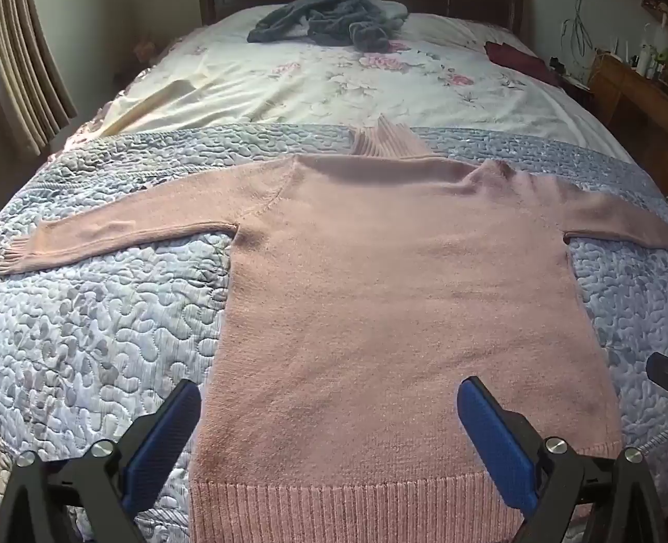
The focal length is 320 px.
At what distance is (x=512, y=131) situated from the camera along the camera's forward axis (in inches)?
23.88

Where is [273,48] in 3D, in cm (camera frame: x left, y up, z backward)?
(21.2, 81.0, -93.3)

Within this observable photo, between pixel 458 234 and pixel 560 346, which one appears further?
pixel 458 234

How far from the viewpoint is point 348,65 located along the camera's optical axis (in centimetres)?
82.9

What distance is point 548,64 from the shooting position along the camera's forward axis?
132.7cm

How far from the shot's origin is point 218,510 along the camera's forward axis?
0.192 m

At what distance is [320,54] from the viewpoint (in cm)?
88.2

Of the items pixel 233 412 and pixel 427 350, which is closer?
pixel 233 412

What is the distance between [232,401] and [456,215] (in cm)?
37.4

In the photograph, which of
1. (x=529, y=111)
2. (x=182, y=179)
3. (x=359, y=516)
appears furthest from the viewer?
(x=529, y=111)

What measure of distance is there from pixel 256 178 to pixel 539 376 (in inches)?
18.41

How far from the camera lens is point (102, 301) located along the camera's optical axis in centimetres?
31.0

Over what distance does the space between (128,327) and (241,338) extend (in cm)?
13.5

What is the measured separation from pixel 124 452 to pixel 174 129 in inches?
28.07

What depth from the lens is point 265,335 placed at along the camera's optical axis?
0.981 feet

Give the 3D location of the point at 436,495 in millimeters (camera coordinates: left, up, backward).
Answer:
(-87, -185, -208)

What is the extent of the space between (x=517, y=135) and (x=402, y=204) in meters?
0.409

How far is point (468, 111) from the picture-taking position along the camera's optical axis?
0.667 metres

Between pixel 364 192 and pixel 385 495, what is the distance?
1.298 feet

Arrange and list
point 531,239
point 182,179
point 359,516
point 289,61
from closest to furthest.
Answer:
1. point 359,516
2. point 531,239
3. point 182,179
4. point 289,61

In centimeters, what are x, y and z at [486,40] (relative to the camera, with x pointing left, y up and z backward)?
(-71.3, 109.5, -107.8)

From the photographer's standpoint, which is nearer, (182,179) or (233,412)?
(233,412)

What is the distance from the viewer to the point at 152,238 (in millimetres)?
377
